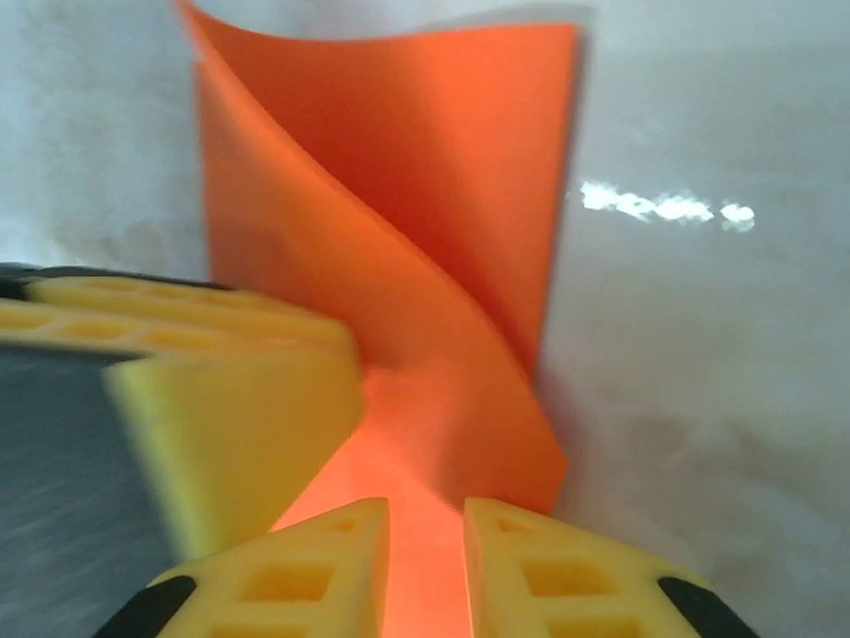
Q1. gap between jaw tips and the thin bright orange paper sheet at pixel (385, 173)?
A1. Approximately 0.064 metres.

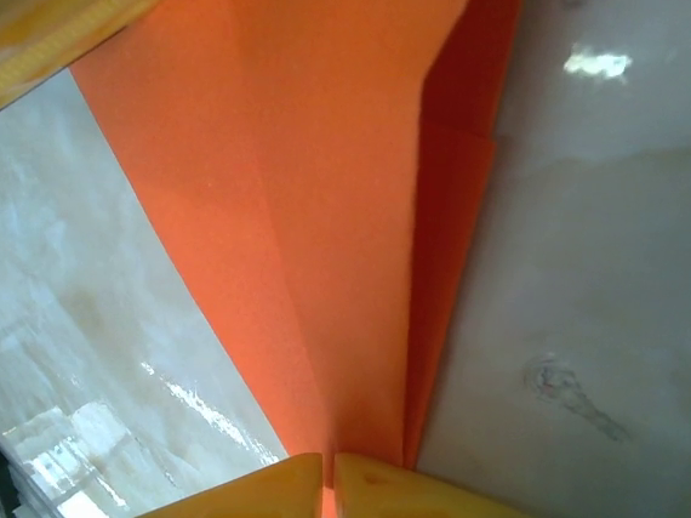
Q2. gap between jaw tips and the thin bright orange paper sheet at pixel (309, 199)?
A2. Approximately 0.054 metres.

